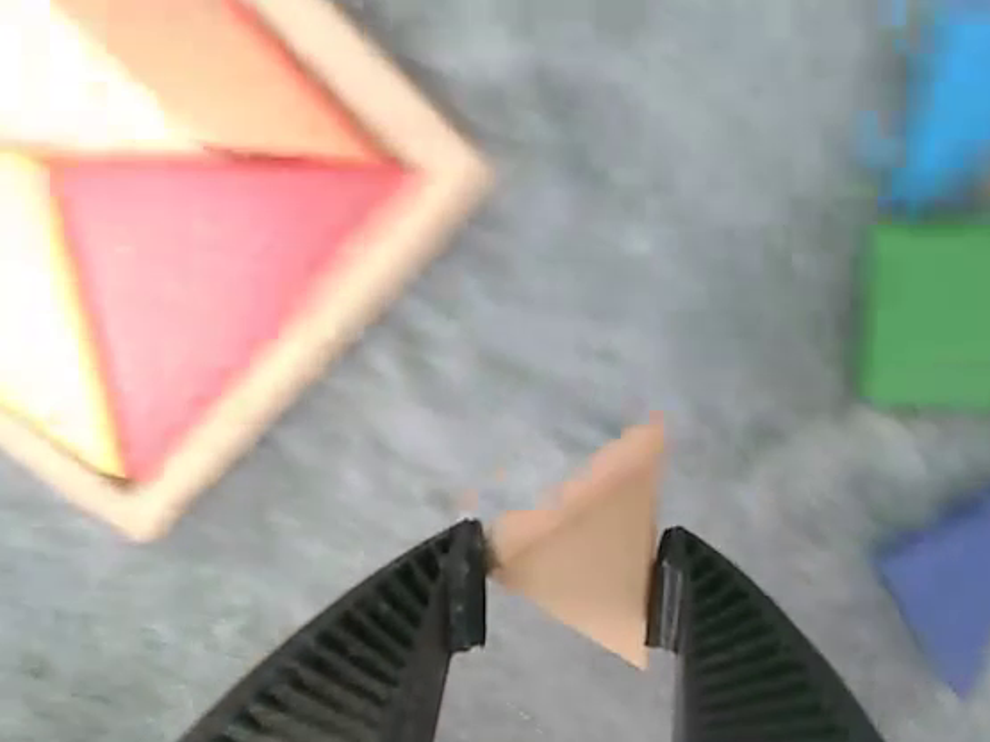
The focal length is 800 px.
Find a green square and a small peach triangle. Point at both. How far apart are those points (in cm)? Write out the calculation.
Green square: pixel (955, 316), depth ≈ 16.4 cm
Small peach triangle: pixel (589, 534), depth ≈ 13.1 cm
Gap in the image plane ≈ 8.5 cm
Depth gap = 16.4 − 13.1 = 3.3 cm
Distance = √(gap in the image plane² + depth gap²) = √(8.5² + 3.3²) = 9.1 cm
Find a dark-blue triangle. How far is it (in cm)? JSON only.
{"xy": [973, 559], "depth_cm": 19.1}
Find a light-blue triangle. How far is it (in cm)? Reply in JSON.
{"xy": [973, 95], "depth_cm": 14.8}
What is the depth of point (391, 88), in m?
0.147
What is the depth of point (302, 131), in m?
0.150
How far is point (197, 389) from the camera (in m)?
0.173
